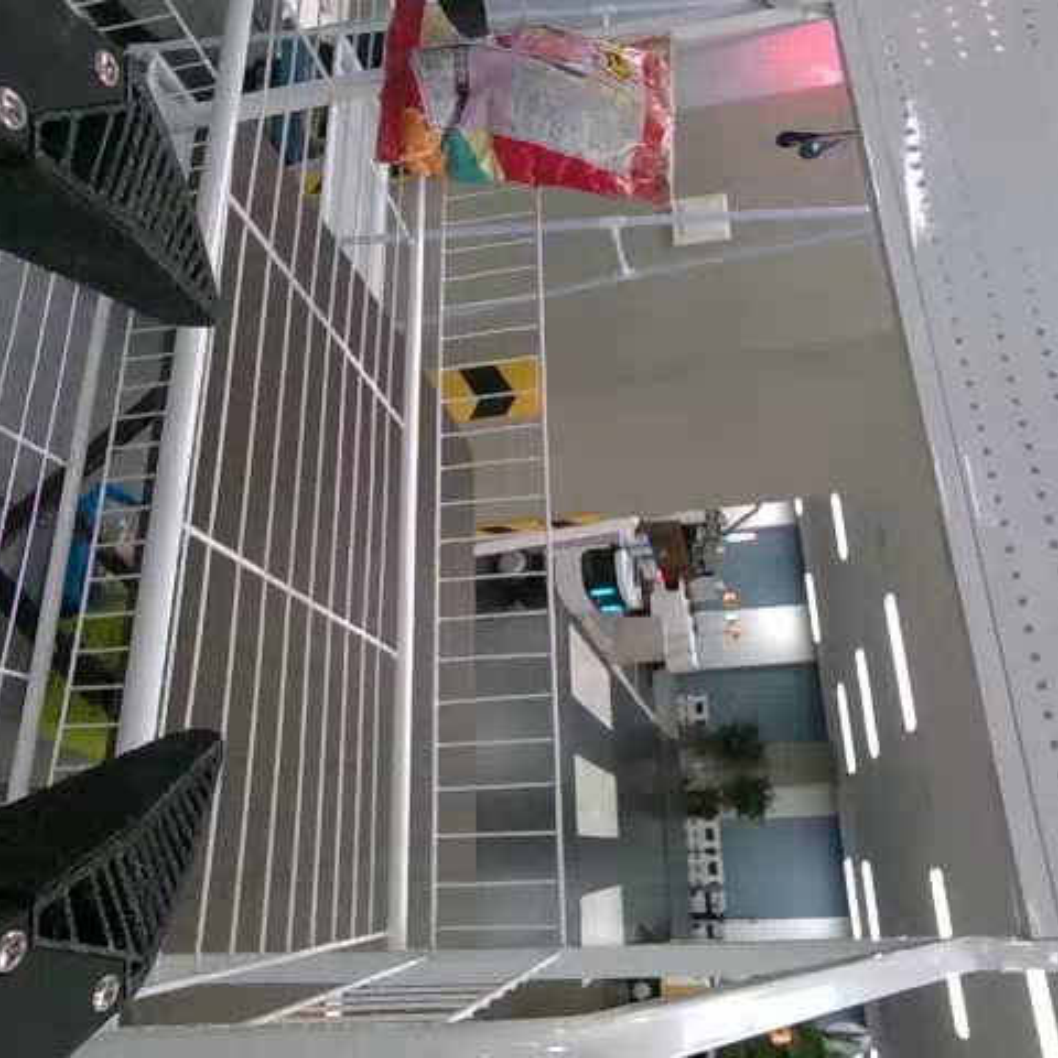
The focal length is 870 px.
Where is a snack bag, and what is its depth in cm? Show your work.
Location: (530, 104)
Edge pixels: (385, 81), (670, 112)
Size in the image = √((670 − 385)² + (112 − 81)²) = 287 px
Real size ≈ 20.9 cm
Depth = focal length × real size ÷ size in the image = 870 × 20.9 ÷ 287 = 63.4 cm
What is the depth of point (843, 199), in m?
1.791
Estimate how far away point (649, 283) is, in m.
1.827
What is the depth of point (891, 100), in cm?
63.7
